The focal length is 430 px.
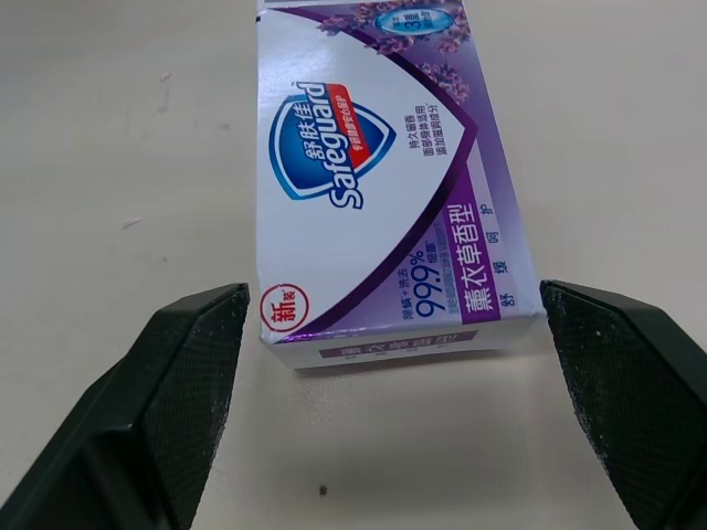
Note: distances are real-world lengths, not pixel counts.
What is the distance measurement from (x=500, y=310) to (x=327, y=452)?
0.058 metres

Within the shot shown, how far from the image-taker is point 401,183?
10.2 cm

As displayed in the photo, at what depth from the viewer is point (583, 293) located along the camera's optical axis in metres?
0.087

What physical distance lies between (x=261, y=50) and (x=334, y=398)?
0.098m

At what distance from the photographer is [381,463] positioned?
0.110 meters

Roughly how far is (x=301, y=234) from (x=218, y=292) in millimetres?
22

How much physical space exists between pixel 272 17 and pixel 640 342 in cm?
12.2

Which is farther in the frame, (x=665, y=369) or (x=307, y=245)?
(x=307, y=245)

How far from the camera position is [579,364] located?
0.088 m

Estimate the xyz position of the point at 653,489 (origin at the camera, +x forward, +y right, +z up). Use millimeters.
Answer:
(65, 45, -34)

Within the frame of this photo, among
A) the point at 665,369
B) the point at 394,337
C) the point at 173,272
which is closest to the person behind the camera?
the point at 665,369

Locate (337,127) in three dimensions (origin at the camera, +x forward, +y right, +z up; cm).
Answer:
(10.9, -0.5, 3.5)

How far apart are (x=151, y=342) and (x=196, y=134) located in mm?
104

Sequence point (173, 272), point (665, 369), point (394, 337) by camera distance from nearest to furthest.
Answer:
point (665, 369), point (394, 337), point (173, 272)

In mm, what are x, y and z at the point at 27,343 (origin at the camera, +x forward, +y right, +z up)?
(125, -97, -23)

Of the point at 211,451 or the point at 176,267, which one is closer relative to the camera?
the point at 211,451

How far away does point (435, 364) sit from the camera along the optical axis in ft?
0.389

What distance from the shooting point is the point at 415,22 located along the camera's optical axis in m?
0.120

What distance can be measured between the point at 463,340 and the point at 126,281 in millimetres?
100

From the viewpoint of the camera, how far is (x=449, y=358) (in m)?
0.119

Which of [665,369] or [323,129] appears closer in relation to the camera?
[665,369]

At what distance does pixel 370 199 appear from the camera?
101 mm

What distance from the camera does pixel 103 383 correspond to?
60mm
